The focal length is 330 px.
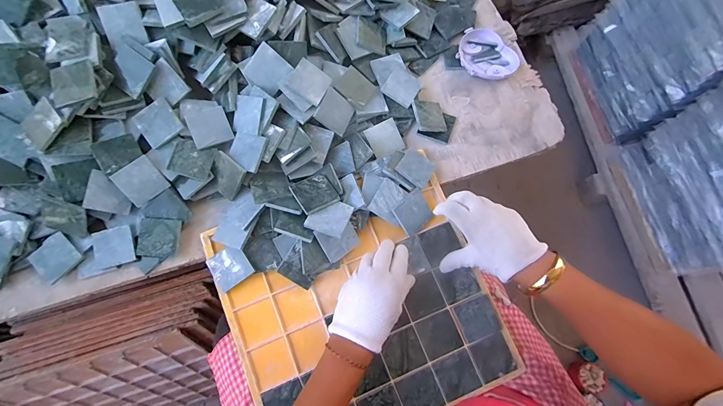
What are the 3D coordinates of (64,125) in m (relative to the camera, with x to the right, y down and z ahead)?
(-0.354, -0.092, 0.389)

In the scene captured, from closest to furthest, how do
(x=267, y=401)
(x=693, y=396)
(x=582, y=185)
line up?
1. (x=693, y=396)
2. (x=267, y=401)
3. (x=582, y=185)

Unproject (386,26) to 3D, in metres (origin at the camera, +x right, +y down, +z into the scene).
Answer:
(0.039, -0.273, 0.508)

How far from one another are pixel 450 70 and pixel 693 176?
0.610 m

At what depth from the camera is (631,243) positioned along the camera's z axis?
0.839 metres

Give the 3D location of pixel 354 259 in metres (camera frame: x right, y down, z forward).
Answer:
(-0.009, 0.078, 0.447)

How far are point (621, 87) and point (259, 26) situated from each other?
90.6cm

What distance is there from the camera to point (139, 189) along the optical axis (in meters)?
0.418

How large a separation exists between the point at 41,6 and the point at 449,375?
2.270ft

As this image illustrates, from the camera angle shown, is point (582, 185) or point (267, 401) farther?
point (582, 185)

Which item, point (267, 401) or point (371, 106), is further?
point (371, 106)

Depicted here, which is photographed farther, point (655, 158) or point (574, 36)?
point (574, 36)

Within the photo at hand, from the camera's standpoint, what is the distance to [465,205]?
39.8cm

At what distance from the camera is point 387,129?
0.474m

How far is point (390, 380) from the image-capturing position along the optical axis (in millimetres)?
408

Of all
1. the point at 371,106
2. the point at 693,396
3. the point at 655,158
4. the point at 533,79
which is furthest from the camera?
the point at 655,158

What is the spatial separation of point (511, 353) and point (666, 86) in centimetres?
73.9

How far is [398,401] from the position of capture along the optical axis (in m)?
0.402

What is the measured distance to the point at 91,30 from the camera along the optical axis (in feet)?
1.349

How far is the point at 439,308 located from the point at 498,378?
0.365 ft

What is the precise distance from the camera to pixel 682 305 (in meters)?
0.771

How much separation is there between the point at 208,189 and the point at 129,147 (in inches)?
4.11

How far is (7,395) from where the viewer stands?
0.493 meters
